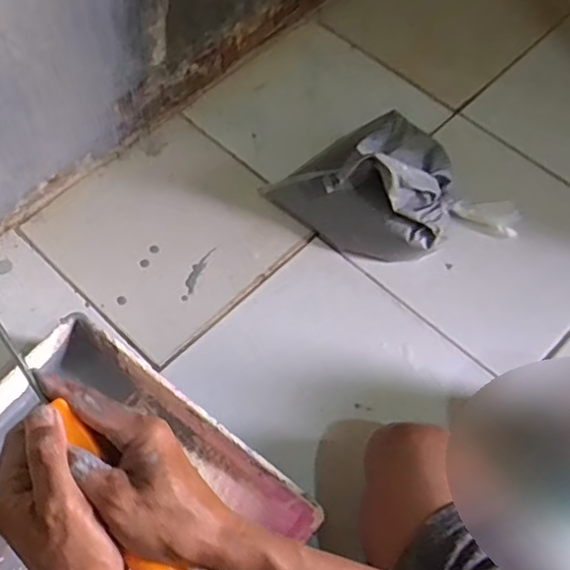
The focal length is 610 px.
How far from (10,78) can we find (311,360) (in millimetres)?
485

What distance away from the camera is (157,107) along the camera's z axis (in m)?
0.927

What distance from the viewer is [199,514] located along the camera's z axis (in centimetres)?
32.3

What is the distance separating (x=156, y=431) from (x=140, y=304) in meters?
0.476

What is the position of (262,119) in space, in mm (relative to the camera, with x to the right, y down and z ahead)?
(-37, -246, 948)

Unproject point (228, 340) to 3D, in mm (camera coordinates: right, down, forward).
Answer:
(-71, 69, 750)

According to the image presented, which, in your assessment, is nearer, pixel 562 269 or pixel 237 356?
pixel 237 356

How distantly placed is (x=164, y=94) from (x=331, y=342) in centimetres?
44.9

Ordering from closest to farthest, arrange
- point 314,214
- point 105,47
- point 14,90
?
point 14,90, point 105,47, point 314,214

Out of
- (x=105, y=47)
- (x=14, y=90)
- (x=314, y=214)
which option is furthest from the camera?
(x=314, y=214)

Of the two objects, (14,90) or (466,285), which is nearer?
(14,90)

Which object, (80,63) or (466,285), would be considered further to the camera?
(466,285)

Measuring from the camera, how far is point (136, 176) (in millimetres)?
898

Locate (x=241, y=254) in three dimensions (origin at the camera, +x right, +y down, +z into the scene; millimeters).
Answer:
(-63, -41, 849)

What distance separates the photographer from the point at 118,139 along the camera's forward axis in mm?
902

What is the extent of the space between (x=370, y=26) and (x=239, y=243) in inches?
24.44

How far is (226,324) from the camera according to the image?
0.760 metres

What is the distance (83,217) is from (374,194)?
399mm

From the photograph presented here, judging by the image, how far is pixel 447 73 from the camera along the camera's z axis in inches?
51.49

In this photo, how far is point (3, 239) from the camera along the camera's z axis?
81.6 centimetres

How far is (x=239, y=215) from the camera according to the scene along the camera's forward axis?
88.1 cm

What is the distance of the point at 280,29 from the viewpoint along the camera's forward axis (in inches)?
40.05

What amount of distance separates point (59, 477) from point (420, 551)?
1.159ft
